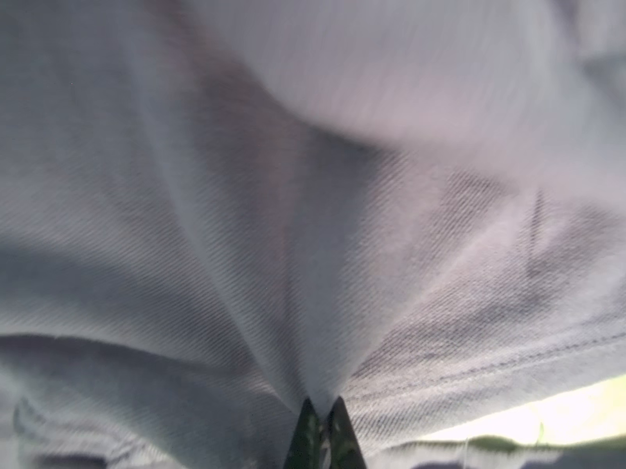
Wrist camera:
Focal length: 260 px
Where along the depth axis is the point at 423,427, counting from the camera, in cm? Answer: Its depth is about 9.8 centimeters.
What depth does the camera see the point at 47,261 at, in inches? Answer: 3.4 inches from the camera.
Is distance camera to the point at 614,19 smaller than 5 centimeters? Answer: No
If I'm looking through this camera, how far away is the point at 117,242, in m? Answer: Looks like 0.085 meters.
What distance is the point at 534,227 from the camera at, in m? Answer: 0.087 meters or so.
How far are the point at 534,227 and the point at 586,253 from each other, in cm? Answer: About 2.1 centimeters.
